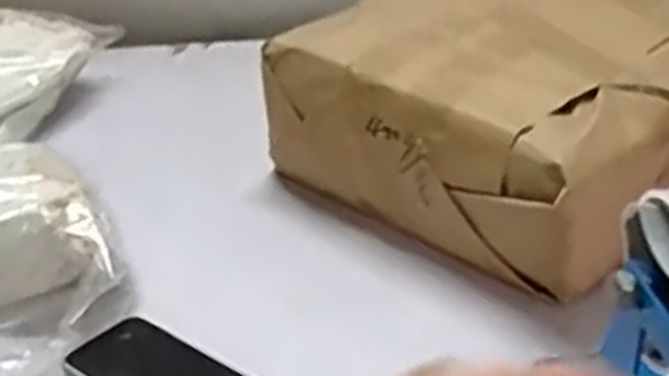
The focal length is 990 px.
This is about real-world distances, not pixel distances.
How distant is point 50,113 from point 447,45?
1.522ft

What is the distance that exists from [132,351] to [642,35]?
494 mm

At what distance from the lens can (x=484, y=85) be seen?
777 millimetres

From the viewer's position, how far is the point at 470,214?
775mm

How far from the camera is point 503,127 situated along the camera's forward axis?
2.395 feet

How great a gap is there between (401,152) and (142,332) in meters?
0.253

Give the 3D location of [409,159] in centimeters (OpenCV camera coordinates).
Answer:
(6.0, -2.2, 81.3)

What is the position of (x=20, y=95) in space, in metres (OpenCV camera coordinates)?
(-0.323, -0.095, 1.027)

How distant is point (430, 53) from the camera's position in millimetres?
864

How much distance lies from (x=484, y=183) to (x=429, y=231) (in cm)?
8.4

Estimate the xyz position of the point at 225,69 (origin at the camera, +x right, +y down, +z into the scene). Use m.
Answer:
(-0.138, -0.149, 1.269)

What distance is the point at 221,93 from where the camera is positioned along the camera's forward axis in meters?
1.203

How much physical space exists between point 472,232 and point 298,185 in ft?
0.799

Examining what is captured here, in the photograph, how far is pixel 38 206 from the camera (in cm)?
74.9

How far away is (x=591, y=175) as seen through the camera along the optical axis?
0.717 meters

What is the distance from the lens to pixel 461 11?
0.920 meters

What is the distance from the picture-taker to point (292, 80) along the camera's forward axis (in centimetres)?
89.3

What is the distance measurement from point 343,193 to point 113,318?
0.235 meters
